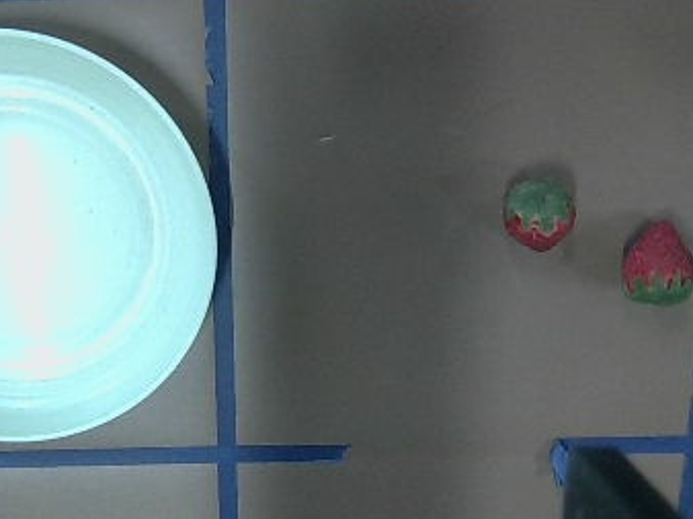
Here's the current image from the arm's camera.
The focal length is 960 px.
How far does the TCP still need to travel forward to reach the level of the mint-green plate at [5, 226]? Approx. 304 mm.
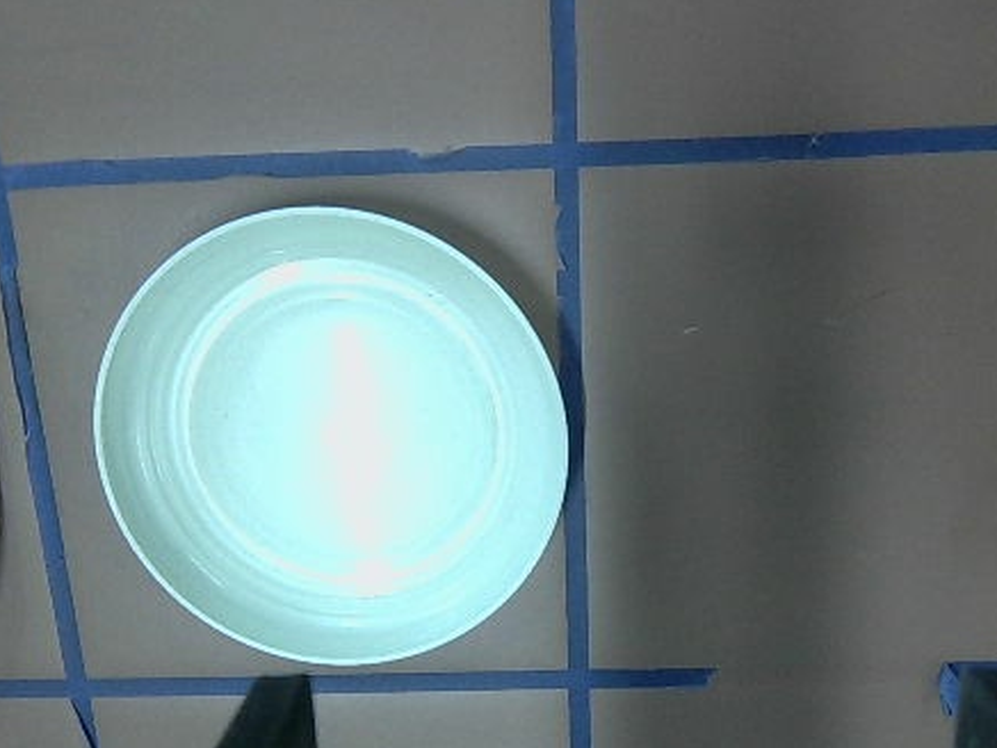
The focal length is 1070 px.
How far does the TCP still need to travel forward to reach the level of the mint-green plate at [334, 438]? Approx. 304 mm.
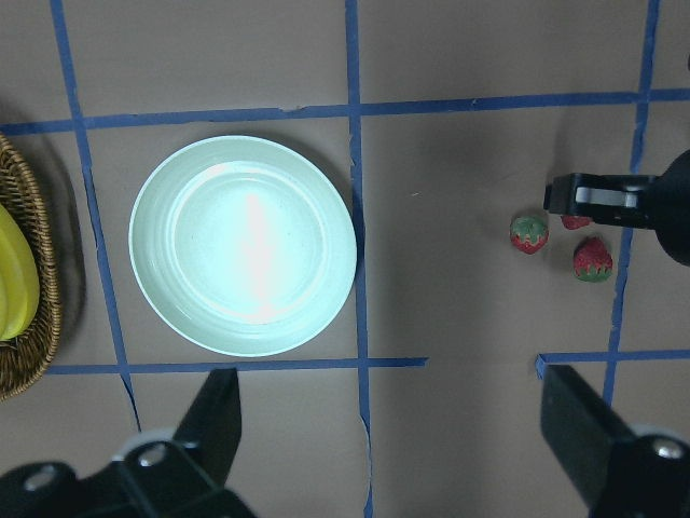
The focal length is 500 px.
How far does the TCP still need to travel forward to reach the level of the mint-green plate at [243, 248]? Approx. 299 mm.
